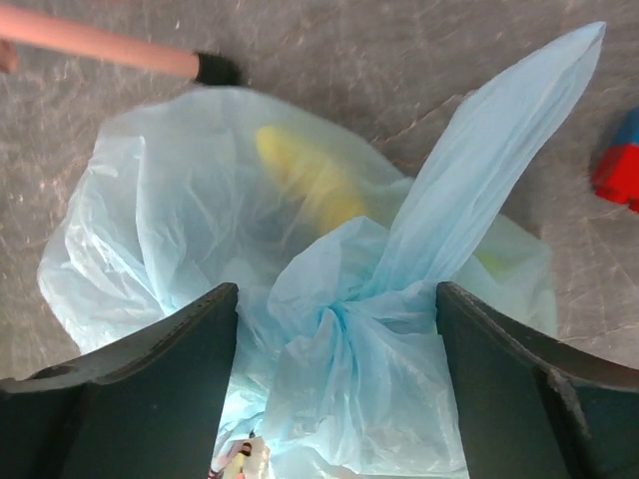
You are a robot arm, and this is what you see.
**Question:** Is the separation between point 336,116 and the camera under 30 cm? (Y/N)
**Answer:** Y

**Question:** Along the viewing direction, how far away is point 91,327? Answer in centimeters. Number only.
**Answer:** 17.5

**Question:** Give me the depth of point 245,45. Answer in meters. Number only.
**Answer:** 0.261

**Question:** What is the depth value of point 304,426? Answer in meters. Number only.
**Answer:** 0.129

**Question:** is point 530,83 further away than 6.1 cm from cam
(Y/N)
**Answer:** Y

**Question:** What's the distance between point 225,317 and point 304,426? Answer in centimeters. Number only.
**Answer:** 4.0

